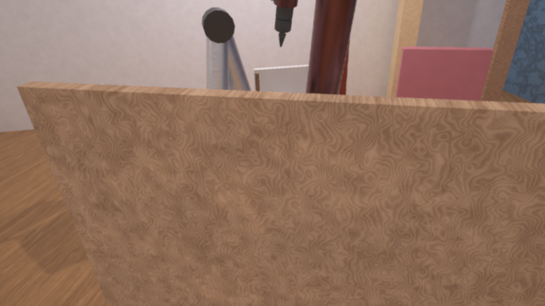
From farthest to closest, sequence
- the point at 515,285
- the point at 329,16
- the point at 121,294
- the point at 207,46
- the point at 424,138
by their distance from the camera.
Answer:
the point at 207,46 > the point at 329,16 > the point at 121,294 > the point at 515,285 > the point at 424,138

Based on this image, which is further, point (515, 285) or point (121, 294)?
point (121, 294)

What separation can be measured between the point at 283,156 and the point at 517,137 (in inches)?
7.80

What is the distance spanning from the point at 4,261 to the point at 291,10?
7.030 ft

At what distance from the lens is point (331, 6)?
66.8 centimetres

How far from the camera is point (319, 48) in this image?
0.74m

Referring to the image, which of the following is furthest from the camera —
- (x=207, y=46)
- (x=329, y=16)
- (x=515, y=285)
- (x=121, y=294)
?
(x=207, y=46)

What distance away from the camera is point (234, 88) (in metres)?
0.79

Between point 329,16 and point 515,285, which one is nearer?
point 515,285

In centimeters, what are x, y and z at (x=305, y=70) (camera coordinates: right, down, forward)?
(22.9, -58.0, 235.0)

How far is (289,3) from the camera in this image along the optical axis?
1.11 metres

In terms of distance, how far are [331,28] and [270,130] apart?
46.4 cm

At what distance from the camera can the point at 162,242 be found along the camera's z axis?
440 millimetres

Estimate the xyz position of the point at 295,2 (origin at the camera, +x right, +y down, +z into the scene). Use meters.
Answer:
(0.079, -0.508, 1.128)

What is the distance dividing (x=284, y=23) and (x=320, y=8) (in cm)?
50.4

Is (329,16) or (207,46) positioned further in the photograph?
(207,46)

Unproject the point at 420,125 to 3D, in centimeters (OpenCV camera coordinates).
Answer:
(12.6, -2.4, 28.5)

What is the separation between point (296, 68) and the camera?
2335 mm

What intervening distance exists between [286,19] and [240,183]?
947mm

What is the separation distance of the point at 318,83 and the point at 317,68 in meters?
0.04

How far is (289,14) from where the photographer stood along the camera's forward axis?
1153 millimetres

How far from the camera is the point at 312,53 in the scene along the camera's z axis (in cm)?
76.4

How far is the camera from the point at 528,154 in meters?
0.28
